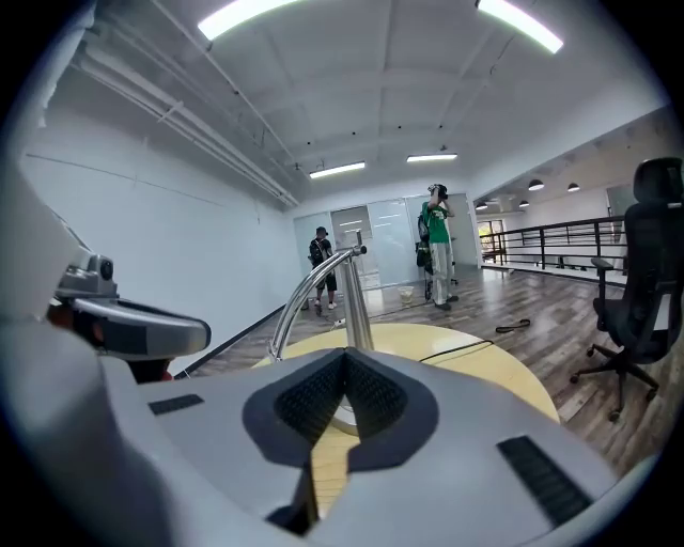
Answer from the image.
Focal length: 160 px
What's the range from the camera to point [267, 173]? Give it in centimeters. 355.2
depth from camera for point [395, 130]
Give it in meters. 3.056
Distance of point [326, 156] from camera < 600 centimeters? yes
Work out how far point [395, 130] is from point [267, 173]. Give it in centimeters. 334.5
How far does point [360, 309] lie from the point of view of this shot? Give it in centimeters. 20.7
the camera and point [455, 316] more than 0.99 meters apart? yes
